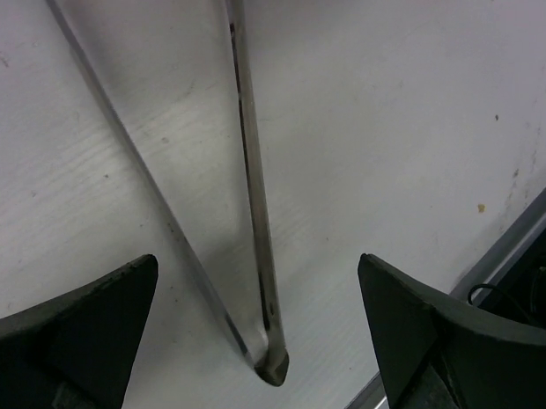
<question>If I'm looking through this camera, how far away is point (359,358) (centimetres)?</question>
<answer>22.3</answer>
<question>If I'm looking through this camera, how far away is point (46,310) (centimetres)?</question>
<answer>8.9</answer>
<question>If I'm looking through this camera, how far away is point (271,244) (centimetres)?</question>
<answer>20.2</answer>
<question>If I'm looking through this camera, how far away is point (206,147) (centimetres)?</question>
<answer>19.1</answer>
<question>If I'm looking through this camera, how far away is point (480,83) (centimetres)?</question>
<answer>26.9</answer>
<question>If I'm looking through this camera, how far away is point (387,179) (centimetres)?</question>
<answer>23.4</answer>
